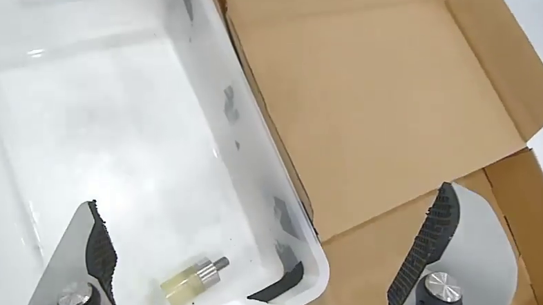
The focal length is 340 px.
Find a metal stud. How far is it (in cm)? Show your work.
Pixel: (186, 286)
Endpoints: (167, 298), (228, 259)
Apparent size = sqrt((228 - 167)^2 + (298 - 259)^2) = 72 px
True size: about 5.8 cm
Distance = focal length * true size / apparent size = 340 * 5.8 / 72 = 27.4 cm
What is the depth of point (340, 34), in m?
0.335
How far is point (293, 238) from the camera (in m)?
0.252
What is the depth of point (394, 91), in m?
0.335
